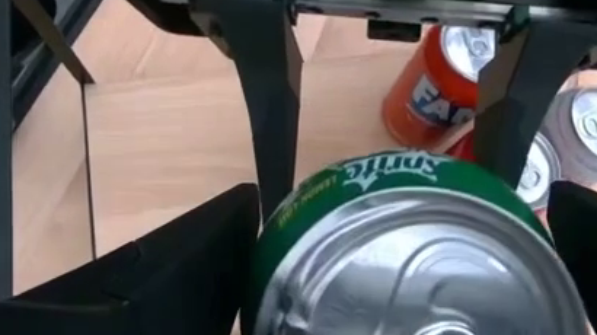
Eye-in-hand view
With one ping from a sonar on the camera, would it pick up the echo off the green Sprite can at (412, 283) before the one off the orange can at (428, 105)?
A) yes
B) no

A)

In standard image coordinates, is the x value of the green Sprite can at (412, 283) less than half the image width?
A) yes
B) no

B)

